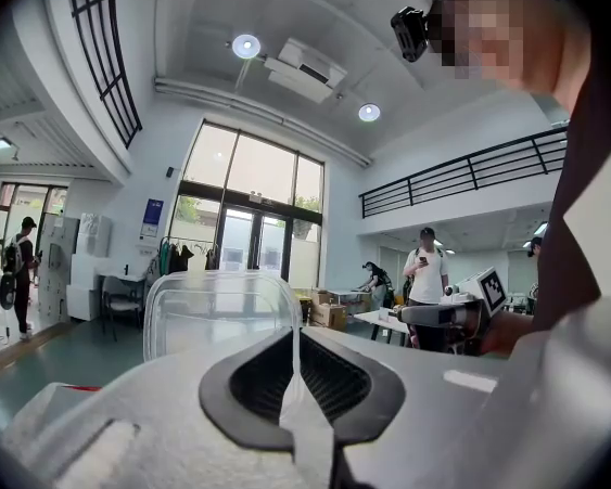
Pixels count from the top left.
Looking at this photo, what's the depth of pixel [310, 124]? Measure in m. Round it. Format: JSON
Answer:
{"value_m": 3.8}
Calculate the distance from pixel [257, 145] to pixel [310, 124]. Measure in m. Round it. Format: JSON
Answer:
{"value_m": 1.6}
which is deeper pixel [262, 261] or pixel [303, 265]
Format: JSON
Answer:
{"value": "pixel [303, 265]"}
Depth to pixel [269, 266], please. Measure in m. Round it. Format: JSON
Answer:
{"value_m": 3.6}
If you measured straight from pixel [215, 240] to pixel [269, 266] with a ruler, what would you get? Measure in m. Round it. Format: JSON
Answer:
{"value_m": 1.3}
